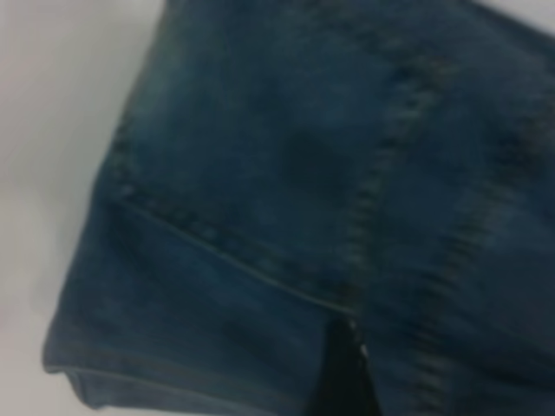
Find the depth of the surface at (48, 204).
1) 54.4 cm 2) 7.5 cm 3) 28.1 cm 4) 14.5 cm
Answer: 3
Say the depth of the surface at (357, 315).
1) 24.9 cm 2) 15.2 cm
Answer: 1
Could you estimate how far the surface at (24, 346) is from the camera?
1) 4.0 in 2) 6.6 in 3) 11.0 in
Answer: 3
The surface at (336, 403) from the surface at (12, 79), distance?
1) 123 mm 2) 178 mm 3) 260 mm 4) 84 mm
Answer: 3
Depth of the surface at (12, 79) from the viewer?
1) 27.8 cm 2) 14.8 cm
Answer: 1
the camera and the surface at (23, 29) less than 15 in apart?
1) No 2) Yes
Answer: 2
